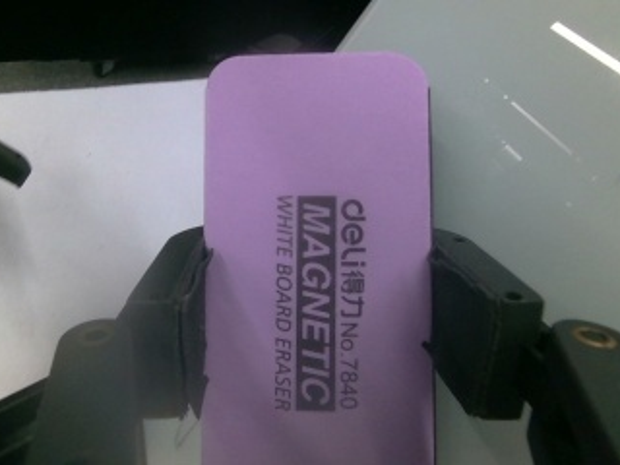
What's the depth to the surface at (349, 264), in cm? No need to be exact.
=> Approximately 9 centimeters.
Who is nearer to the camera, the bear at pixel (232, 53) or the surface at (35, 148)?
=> This image doesn't seem to have a bear in it.
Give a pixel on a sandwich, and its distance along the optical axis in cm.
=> I don't see any sandwich in this image.
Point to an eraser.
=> (316, 241)
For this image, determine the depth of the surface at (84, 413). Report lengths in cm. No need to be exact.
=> Maybe 5 centimeters.
